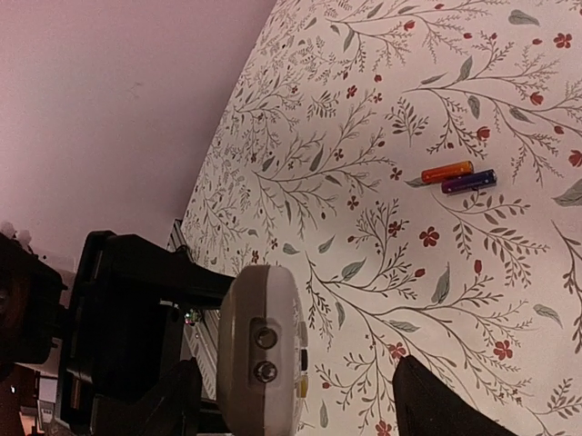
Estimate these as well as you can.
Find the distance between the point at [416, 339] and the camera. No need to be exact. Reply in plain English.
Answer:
It's about 217 mm away.
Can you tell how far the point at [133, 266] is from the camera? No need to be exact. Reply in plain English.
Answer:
122 mm or so.
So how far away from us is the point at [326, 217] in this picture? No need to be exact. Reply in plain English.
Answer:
About 328 mm.
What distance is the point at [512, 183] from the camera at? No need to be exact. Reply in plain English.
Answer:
I'd estimate 181 mm.
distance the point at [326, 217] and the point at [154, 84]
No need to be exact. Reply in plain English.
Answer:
I'd say 529 mm.
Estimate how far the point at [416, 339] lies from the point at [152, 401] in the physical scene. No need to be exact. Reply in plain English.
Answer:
Straight line: 207 mm.
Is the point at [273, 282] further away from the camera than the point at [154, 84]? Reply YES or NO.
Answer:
NO
